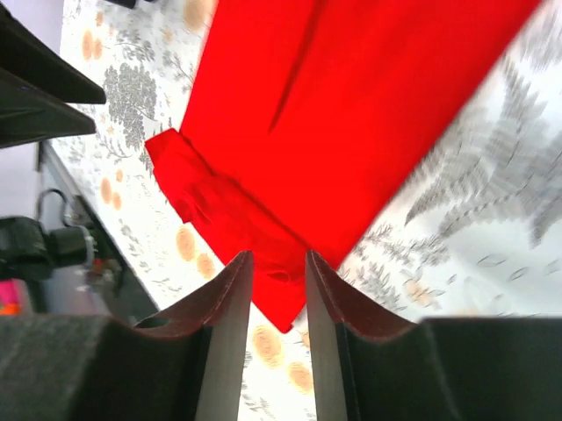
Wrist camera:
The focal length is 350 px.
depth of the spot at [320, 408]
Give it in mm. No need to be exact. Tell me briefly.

Roughly 94mm from the viewpoint.

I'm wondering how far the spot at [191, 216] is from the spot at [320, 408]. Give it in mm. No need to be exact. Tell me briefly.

approx 229mm

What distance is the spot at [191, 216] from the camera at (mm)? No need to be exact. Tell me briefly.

About 298mm from the camera.

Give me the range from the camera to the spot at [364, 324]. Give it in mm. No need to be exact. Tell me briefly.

Around 72mm.

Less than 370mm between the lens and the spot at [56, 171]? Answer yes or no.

no

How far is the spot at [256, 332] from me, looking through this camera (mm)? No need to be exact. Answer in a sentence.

I'd estimate 317mm.

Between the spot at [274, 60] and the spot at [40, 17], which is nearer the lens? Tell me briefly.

The spot at [274, 60], by the look of it.

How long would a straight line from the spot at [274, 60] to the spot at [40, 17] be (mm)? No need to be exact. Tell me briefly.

Somewhere around 561mm.

